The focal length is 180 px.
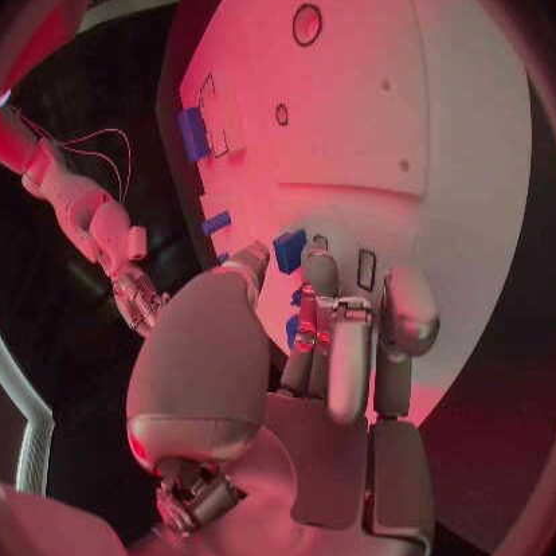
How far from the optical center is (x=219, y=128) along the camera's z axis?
14.7 centimetres

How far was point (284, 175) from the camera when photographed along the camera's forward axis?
0.13 metres

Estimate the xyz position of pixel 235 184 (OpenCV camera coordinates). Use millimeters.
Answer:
(-48, -87, 199)

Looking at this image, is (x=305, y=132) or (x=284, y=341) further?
(x=284, y=341)

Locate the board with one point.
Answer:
(462, 144)

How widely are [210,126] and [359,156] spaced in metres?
0.16

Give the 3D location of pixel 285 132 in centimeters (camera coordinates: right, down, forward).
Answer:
(0.6, -8.0, 11.2)

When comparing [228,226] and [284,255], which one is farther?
[228,226]

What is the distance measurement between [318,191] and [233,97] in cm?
10.6

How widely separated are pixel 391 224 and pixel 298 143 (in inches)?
2.73

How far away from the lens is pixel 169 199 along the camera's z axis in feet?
1.82

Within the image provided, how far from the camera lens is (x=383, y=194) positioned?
0.09m

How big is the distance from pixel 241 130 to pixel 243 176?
0.132 ft

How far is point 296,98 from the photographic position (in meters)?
0.09

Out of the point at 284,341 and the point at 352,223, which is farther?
the point at 284,341

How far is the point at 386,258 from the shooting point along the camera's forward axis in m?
0.10

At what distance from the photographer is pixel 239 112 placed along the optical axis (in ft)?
0.45

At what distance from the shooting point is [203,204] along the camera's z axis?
30.6cm
